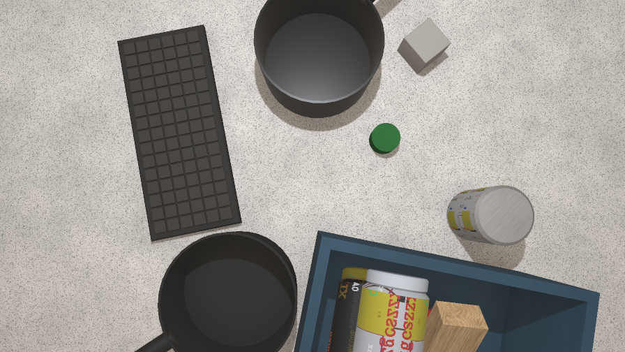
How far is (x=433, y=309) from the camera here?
19.26 inches

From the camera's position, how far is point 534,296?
542 millimetres

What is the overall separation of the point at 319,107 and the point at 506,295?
0.382 m

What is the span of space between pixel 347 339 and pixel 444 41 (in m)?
0.420

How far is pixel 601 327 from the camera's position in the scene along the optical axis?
608mm

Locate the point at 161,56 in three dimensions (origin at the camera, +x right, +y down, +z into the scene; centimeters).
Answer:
(-22.2, -17.6, 61.9)

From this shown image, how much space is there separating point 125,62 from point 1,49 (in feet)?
0.640

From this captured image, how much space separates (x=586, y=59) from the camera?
644mm

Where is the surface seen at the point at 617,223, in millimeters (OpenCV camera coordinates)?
(451, 71, 622)

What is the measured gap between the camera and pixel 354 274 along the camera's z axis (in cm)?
53.0

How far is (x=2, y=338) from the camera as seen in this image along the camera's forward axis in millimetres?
596

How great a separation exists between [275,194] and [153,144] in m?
0.191

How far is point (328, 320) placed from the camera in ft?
1.972

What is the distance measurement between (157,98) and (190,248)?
0.234m

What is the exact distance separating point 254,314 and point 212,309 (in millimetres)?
60

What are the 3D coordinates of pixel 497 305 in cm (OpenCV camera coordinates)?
(26.7, 18.6, 60.6)

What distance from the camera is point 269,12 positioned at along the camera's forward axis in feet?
1.868

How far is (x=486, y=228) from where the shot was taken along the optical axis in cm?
50.9

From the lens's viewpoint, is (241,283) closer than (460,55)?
Yes
